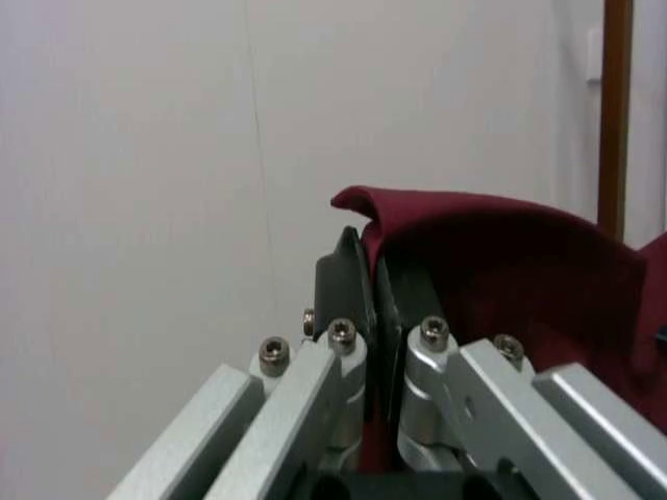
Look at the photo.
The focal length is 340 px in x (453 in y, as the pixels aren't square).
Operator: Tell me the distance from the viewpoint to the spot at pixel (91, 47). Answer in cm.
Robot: 51.8
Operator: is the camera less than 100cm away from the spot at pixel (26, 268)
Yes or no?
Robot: yes
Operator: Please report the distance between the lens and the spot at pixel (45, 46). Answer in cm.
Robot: 50.1
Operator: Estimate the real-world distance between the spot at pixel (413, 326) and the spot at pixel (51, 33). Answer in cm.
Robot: 65.5
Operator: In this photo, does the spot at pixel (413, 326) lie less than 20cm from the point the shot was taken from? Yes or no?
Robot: yes
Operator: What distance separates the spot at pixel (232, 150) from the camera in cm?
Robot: 59.5
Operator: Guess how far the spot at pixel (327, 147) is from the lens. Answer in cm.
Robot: 64.6
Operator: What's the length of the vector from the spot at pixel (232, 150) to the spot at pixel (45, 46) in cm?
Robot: 28.8
